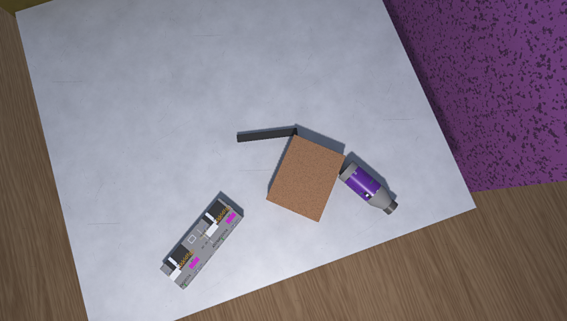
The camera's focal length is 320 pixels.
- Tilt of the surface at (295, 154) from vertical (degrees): 90°
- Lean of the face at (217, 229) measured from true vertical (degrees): 90°
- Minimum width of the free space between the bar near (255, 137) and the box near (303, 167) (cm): 0.7 cm
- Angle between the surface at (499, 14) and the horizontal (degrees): 90°
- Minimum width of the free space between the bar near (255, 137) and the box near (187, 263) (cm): 12.4 cm
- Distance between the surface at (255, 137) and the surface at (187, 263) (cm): 28.9 cm
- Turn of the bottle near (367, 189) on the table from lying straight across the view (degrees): 42°
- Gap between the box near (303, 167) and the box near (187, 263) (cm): 5.9 cm
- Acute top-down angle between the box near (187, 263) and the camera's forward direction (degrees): 41°
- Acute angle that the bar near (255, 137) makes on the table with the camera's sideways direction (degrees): 7°
